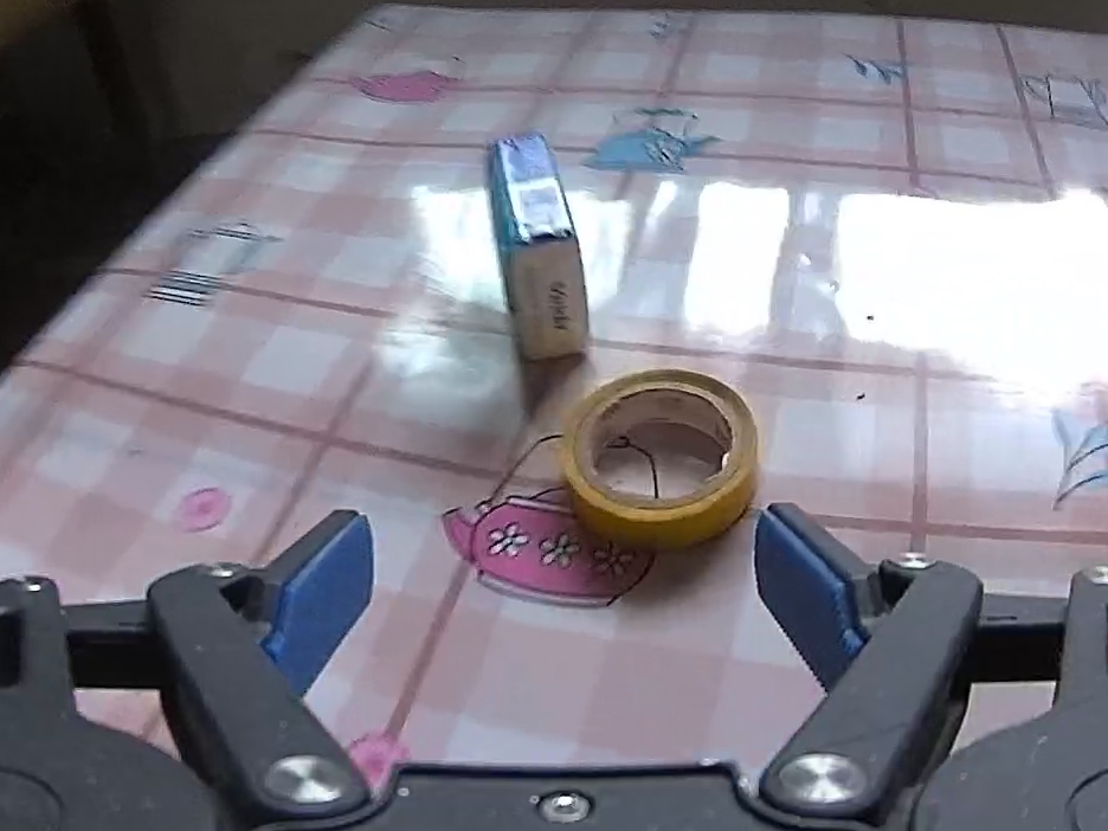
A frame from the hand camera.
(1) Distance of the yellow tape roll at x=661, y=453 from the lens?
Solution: 26.8cm
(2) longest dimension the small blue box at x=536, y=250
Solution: 8.6cm
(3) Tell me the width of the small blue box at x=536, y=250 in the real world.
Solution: 2.7cm
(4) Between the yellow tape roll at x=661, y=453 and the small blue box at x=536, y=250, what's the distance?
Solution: 7.7cm
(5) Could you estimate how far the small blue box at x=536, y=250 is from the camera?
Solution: 28.6cm
